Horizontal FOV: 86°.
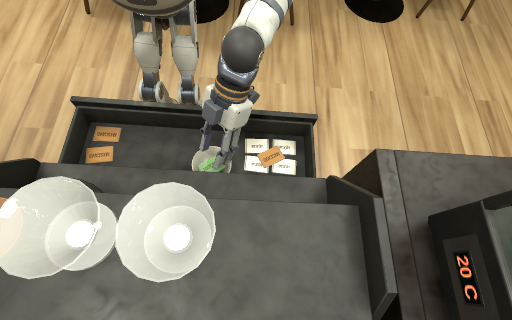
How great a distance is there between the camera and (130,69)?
69.04 inches

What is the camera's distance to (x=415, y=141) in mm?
1749

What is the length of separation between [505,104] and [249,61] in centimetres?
233.3

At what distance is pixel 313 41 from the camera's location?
1.999m

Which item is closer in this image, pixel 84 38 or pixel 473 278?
pixel 473 278

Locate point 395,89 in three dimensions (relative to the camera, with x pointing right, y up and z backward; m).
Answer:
(0.957, 0.484, -1.899)

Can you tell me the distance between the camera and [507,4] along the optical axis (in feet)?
7.833

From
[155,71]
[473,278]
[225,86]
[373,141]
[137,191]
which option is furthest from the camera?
[373,141]

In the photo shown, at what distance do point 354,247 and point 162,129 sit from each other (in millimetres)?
519

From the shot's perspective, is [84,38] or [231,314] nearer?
[231,314]

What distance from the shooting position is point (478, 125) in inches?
72.72

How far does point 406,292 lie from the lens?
15.84 inches

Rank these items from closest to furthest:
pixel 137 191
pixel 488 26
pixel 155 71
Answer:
pixel 137 191 < pixel 155 71 < pixel 488 26

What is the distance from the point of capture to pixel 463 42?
2.148 metres

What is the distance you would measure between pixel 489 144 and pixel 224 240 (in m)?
2.112

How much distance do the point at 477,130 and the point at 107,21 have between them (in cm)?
259.0

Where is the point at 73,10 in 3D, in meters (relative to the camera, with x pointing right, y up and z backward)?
(-1.251, 1.025, -1.896)

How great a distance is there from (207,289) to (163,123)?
17.43 inches

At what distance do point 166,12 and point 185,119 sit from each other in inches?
17.78

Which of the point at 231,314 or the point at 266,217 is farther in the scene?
the point at 266,217

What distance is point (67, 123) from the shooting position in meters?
1.570

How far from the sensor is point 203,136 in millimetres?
590

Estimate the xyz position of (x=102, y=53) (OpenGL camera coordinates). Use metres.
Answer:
(-0.988, 0.685, -1.781)
